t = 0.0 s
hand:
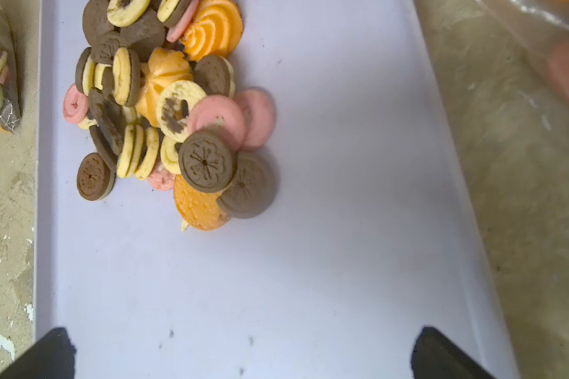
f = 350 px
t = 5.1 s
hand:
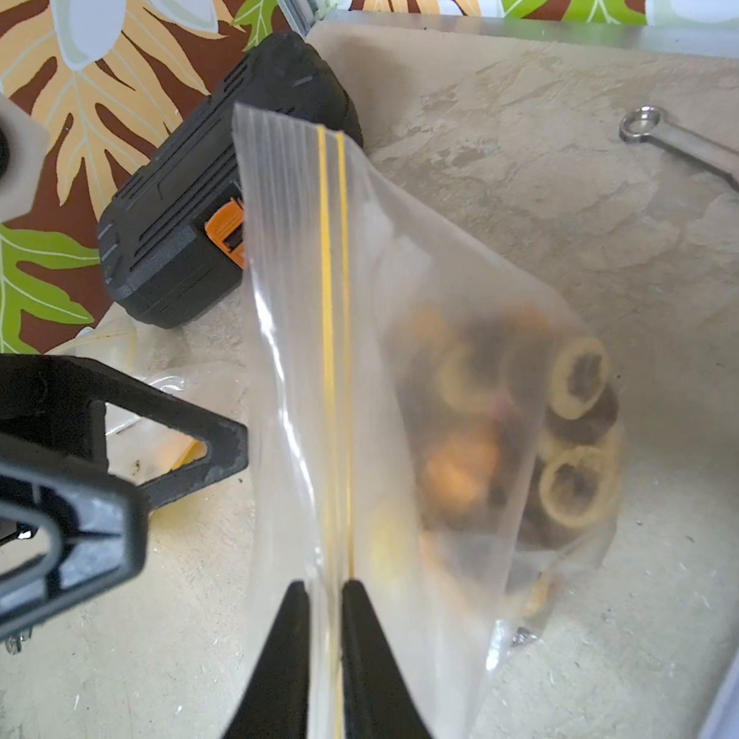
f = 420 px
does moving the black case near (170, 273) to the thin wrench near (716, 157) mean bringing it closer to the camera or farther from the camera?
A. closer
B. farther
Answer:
A
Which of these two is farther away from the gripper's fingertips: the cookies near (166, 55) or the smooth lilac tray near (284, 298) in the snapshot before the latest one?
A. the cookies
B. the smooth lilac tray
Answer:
A
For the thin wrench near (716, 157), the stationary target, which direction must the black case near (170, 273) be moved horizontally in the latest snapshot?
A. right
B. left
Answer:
A
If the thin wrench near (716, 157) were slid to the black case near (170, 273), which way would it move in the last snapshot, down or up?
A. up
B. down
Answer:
B
